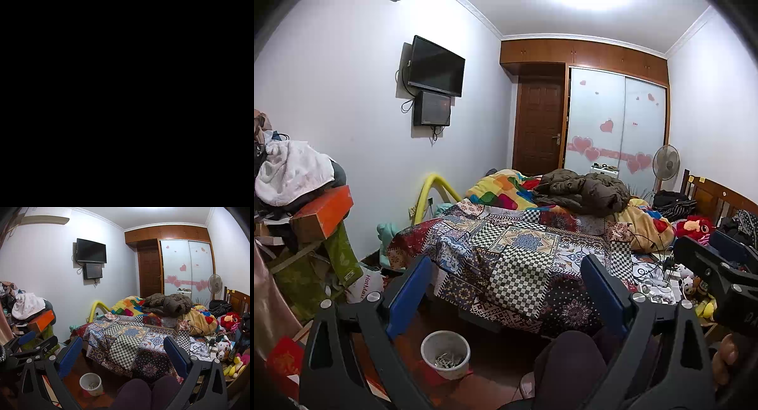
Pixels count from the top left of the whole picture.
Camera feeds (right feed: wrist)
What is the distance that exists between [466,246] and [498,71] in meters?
2.715

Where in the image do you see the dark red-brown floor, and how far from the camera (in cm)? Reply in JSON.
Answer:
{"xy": [493, 362], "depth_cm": 64.7}

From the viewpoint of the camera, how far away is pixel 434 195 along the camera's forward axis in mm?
1779

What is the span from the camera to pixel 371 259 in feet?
3.715

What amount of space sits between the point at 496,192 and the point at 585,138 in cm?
177.6

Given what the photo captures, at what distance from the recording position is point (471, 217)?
39.19 inches

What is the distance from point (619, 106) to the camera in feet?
6.713

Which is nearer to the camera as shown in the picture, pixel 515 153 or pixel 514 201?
pixel 514 201

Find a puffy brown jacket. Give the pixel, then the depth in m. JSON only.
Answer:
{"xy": [582, 192], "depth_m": 0.972}

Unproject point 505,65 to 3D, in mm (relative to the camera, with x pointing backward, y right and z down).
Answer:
(-2460, -23, -2128)

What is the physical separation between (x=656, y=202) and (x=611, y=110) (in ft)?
4.692

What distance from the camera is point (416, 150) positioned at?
4.706 ft

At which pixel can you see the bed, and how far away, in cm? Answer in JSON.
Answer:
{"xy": [521, 252], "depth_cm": 72.5}

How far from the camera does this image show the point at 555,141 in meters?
3.080

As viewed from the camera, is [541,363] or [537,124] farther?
[537,124]

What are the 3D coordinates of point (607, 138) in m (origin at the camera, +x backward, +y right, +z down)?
(-2.252, 1.350, -0.867)

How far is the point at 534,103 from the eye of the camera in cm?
300.3

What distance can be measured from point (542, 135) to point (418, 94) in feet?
7.626

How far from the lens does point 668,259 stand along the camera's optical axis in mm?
675

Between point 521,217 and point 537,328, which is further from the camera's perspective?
point 521,217
